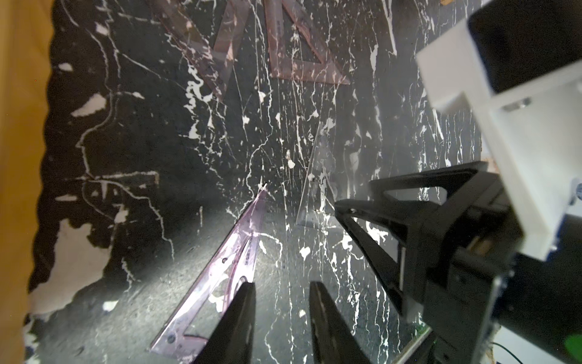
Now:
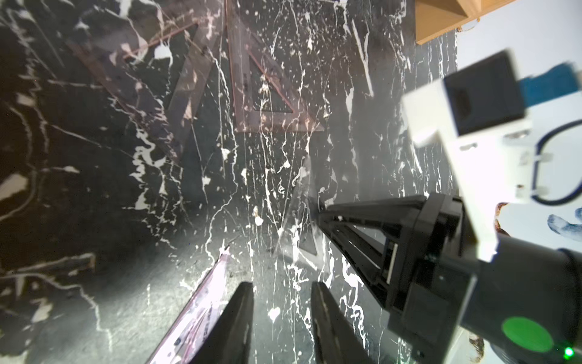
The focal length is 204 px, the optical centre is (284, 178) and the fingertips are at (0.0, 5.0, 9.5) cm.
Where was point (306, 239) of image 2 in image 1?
[333, 188]
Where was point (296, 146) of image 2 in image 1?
[323, 97]
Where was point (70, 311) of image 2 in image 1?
[142, 218]
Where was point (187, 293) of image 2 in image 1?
[232, 220]
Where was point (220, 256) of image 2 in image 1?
[258, 191]
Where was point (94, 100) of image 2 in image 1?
[154, 34]
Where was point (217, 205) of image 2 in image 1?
[255, 144]
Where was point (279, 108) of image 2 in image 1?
[308, 58]
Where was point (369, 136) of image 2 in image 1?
[391, 95]
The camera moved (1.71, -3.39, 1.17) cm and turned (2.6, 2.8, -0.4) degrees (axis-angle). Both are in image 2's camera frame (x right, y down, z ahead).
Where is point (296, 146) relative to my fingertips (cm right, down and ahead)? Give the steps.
Same point in image 1: (323, 97)
Lens distortion: small, but non-square pixels can throw off triangulation
Depth by eye ≈ 17.7 cm
Right of the camera ≈ 1.0 cm
Down from the camera ≈ -2.6 cm
From the fingertips = (right, down, depth) - fingertips = (1.0, -2.6, 17.7) - (0.0, 5.0, 9.5) = (1.0, -7.6, 8.2) cm
Between the fingers? no
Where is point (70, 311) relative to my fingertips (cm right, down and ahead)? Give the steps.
Same point in image 1: (142, 218)
Lens distortion: small
With the camera's turn undone = (142, 218) rotated by (-2.6, -2.8, 0.4) degrees = (125, 228)
Disparity in y = 228 - 311 = -83 px
Pixels from centre = 228 - 178 = 50 px
Depth = (focal length × move down - pixels from centre × move ahead) / disparity = (204 × (-3.39) - 50 × 1.17) / (-83) = (-691.56 - 58.5) / (-83) = -750.06 / (-83) = 9.0 cm
Right of the camera ≈ -9.5 cm
Down from the camera ≈ 5.6 cm
From the fingertips = (right, down, depth) - fingertips = (-9.5, 5.6, 9.0) - (0.0, 5.0, 9.5) = (-9.5, 0.6, -0.5) cm
Between the fingers? no
